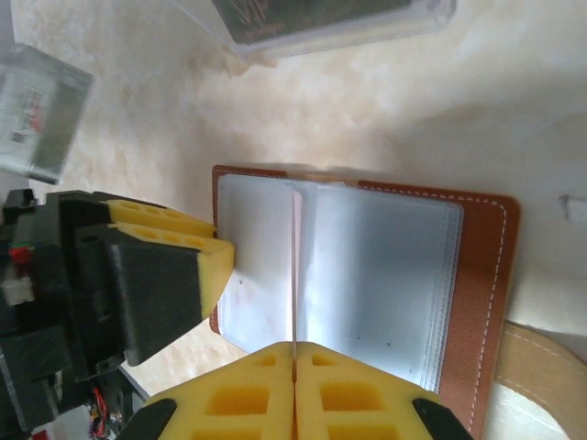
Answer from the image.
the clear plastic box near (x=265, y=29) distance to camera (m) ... 0.160
